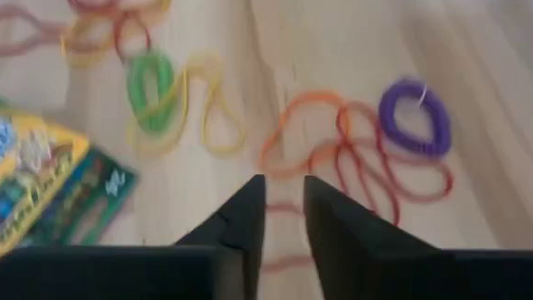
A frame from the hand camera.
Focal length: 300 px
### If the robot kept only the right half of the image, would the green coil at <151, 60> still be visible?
No

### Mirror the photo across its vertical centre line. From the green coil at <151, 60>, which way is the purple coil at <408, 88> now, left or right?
Left

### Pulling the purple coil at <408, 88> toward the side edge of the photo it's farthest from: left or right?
Left

